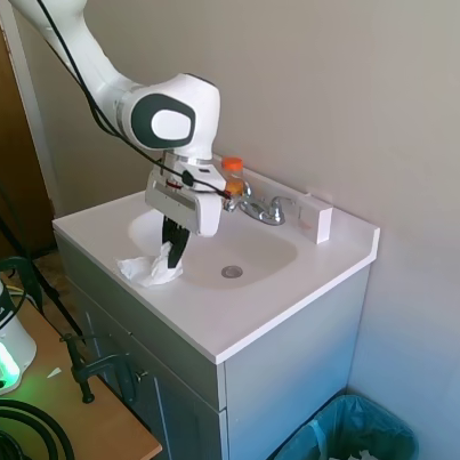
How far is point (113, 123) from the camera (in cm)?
73.2
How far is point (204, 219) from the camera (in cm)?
77.8
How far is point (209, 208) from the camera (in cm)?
77.8
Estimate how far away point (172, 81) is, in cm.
73.0
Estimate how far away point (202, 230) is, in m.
0.78
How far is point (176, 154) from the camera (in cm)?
77.7
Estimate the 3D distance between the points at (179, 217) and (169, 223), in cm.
4.9
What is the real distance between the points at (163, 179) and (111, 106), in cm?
16.4
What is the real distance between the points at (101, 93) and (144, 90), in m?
0.10
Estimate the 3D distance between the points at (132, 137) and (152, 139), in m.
0.03
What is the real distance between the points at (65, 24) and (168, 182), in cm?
28.7
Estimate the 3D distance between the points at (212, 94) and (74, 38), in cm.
21.8
